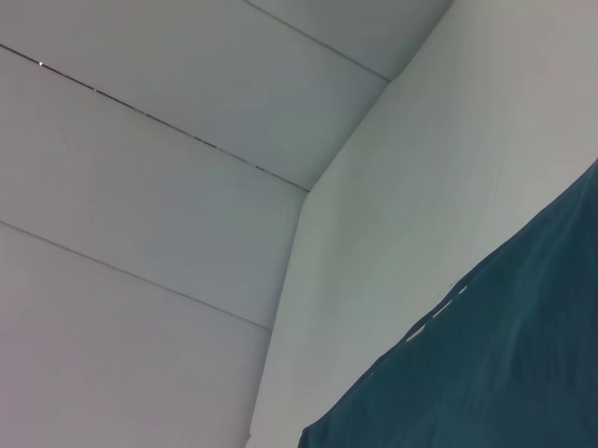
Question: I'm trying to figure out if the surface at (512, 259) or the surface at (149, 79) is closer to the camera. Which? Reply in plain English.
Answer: In this photo, of the surface at (512, 259) and the surface at (149, 79), the one closer to the camera is the surface at (512, 259).

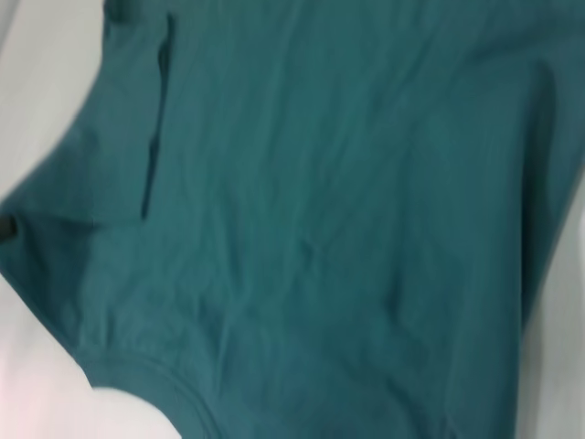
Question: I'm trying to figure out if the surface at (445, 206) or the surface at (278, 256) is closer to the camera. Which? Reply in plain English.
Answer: In this photo, of the surface at (445, 206) and the surface at (278, 256), the one closer to the camera is the surface at (445, 206).

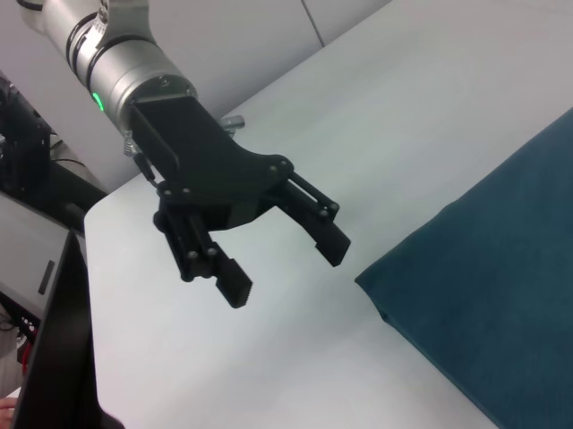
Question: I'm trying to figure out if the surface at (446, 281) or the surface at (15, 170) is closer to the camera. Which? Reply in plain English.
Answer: In this photo, of the surface at (446, 281) and the surface at (15, 170), the one closer to the camera is the surface at (446, 281).

